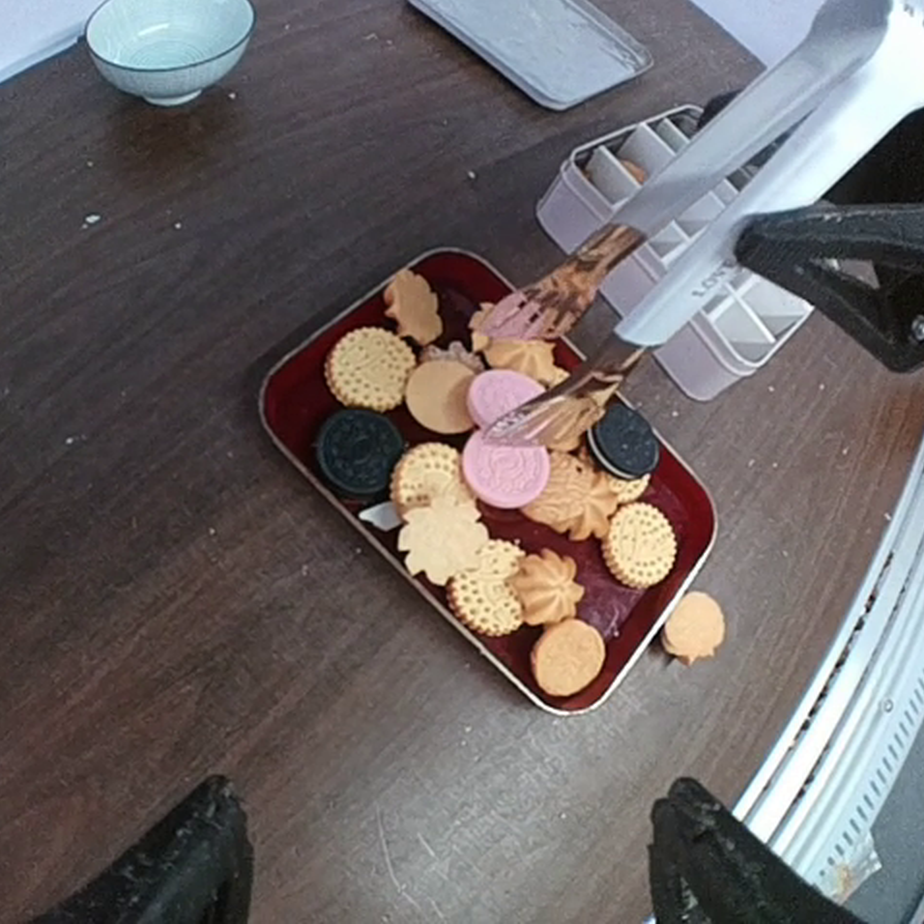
In a y-up frame laid over the photo, is the y component of the offset vector from the orange biscuit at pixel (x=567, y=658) toward the pink cookie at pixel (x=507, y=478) positive or negative? Answer in JSON. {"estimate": "positive"}
If you crop this photo a little at a time from the top edge, which of the pink cookie or the orange biscuit gets cut off first? Answer in JSON. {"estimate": "the pink cookie"}
